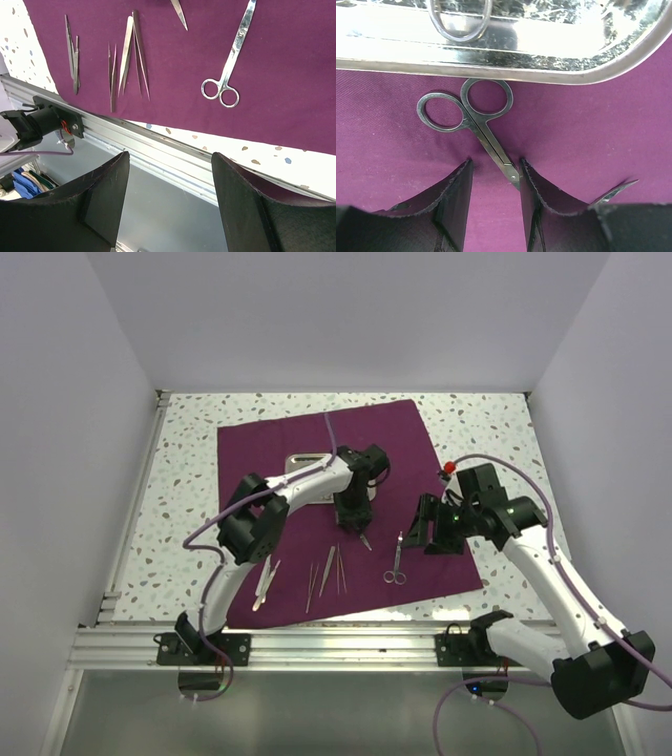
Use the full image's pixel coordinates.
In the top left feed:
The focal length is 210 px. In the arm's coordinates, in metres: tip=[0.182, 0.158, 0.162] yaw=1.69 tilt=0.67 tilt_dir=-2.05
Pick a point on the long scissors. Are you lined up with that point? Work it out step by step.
Long scissors: pixel (235, 52)
Where the gripper would land if lowered vertically: (236, 93)
Offset right in the image ≈ -0.007 m
Offset up in the image ≈ 0.048 m
Image right, in the arm's axes = (cos(yaw), sin(yaw)) = (cos(1.69), sin(1.69)) = (-0.119, 0.993)
Image up, in the arm's axes = (-sin(yaw), cos(yaw)) = (-0.993, -0.119)
Move = offset right × image right + offset up × image up = -0.007 × (-0.119, 0.993) + 0.048 × (-0.993, -0.119) = (-0.047, -0.013) m
Target = tip + move = (0.182, 0.158) + (-0.047, -0.013) = (0.135, 0.145) m
Distance to move = √((-0.047)² + (-0.013)²) = 0.049 m
Lined up (within 0.02 m)? 0.049 ≥ 0.02, so no
